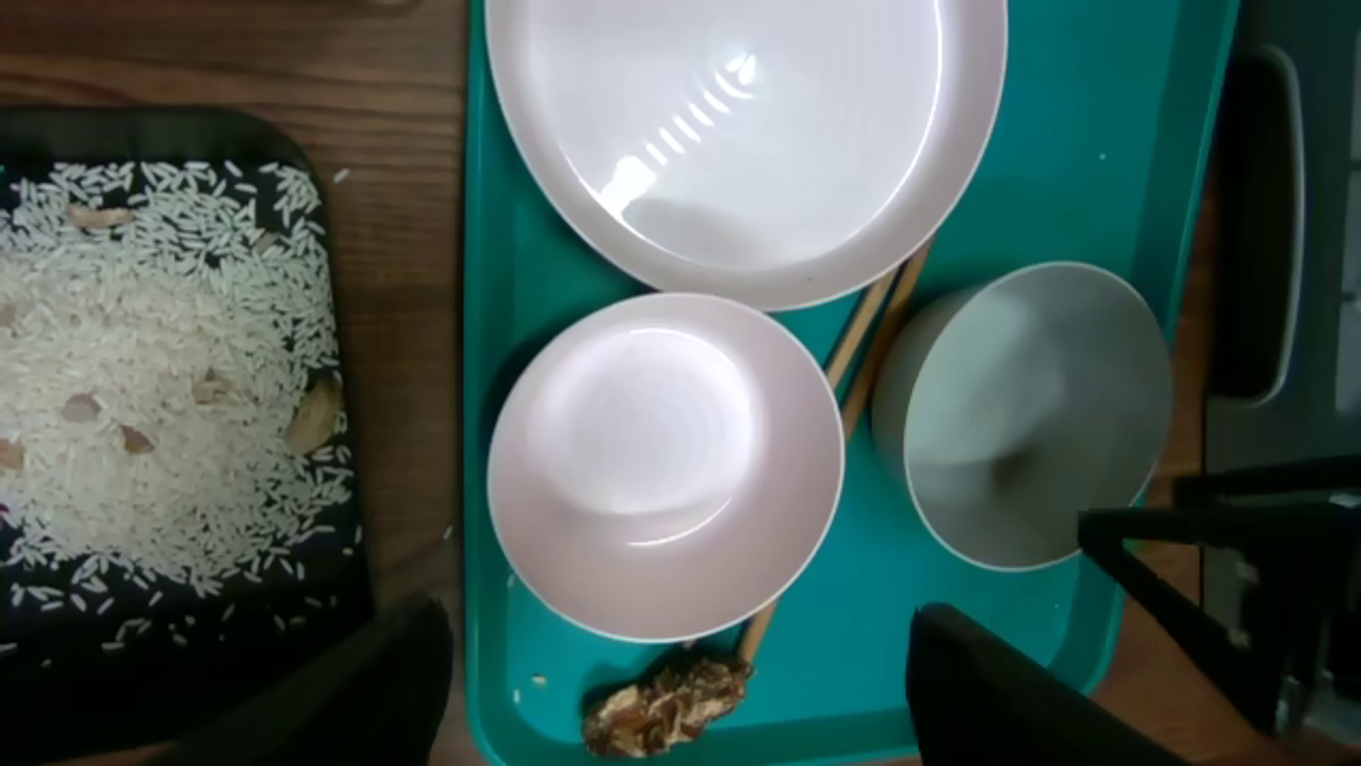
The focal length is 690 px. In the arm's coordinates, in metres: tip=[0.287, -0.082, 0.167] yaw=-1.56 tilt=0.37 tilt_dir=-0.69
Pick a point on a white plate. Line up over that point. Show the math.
White plate: at (749, 135)
Where the gripper would land: (570, 401)
Offset right in the picture ≈ 0.067 m
Offset up in the picture ≈ 0.097 m
Picture right, in the arm's axes = (cos(yaw), sin(yaw)) = (cos(-1.56), sin(-1.56)) = (0.011, -1.000)
Picture up, in the arm's axes = (-sin(yaw), cos(yaw)) = (1.000, 0.011)
Move = offset right × picture right + offset up × picture up = 0.067 × (0.011, -1.000) + 0.097 × (1.000, 0.011) = (0.098, -0.066) m
Target = tip + move = (0.287, -0.082) + (0.098, -0.066) = (0.385, -0.148) m
Length of the move = √(0.098² + (-0.066)²) = 0.118 m
Lined up already (within 0.02 m)? 0.118 ≥ 0.02, so no
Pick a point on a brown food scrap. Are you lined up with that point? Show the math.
Brown food scrap: at (309, 428)
Where the gripper would land: (570, 401)
Offset right in the picture ≈ -0.090 m
Offset up in the picture ≈ -0.007 m
Picture right, in the arm's axes = (cos(yaw), sin(yaw)) = (cos(-1.56), sin(-1.56)) = (0.011, -1.000)
Picture up, in the arm's axes = (-sin(yaw), cos(yaw)) = (1.000, 0.011)
Move = offset right × picture right + offset up × picture up = -0.090 × (0.011, -1.000) + (-0.007) × (1.000, 0.011) = (-0.008, 0.090) m
Target = tip + move = (0.287, -0.082) + (-0.008, 0.090) = (0.279, 0.008) m
Length of the move = √((-0.008)² + 0.090²) = 0.090 m
Lined up (within 0.02 m)? 0.090 ≥ 0.02, so no
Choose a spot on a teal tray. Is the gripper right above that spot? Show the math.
Teal tray: at (1085, 192)
Where the gripper would land: (570, 401)
Offset right in the picture ≈ 0.223 m
Offset up in the picture ≈ 0.083 m
Picture right, in the arm's axes = (cos(yaw), sin(yaw)) = (cos(-1.56), sin(-1.56)) = (0.011, -1.000)
Picture up, in the arm's axes = (-sin(yaw), cos(yaw)) = (1.000, 0.011)
Move = offset right × picture right + offset up × picture up = 0.223 × (0.011, -1.000) + 0.083 × (1.000, 0.011) = (0.085, -0.222) m
Target = tip + move = (0.287, -0.082) + (0.085, -0.222) = (0.372, -0.304) m
Length of the move = √(0.085² + (-0.222)²) = 0.238 m
Lined up (within 0.02 m)? 0.238 ≥ 0.02, so no
